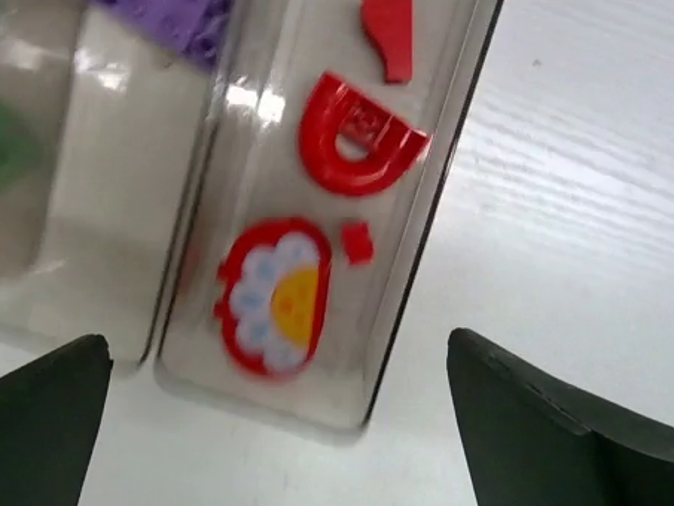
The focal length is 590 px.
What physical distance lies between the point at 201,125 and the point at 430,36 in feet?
0.335

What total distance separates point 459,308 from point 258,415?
0.103m

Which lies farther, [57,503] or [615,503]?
[57,503]

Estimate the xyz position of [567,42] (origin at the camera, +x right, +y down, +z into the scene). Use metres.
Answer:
(0.092, -0.084, 0.242)

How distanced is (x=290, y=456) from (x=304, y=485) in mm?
16

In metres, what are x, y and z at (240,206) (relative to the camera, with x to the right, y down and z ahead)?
(-0.042, -0.020, 0.255)

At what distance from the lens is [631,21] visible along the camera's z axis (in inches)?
9.46

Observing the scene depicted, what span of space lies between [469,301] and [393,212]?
0.051 metres

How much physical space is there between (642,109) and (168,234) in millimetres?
204

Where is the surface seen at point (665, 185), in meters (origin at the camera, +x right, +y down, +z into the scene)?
(0.134, -0.027, 0.248)

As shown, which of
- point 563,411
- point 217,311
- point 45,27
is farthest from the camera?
point 45,27

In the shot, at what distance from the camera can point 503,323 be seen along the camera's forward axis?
25.8 centimetres

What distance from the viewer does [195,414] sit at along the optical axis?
0.884 ft

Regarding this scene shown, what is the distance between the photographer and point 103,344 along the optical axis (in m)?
0.144

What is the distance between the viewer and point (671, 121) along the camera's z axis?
245 mm

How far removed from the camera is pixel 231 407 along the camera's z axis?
0.268m

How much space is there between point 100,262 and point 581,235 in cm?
21.0

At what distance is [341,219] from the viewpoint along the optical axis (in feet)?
0.832

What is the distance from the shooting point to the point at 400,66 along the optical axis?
0.761 ft

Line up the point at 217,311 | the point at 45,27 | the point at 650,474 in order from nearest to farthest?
1. the point at 650,474
2. the point at 217,311
3. the point at 45,27

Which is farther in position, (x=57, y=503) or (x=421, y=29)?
(x=421, y=29)

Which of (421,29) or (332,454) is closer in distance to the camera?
(421,29)

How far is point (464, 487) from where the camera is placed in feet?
0.881
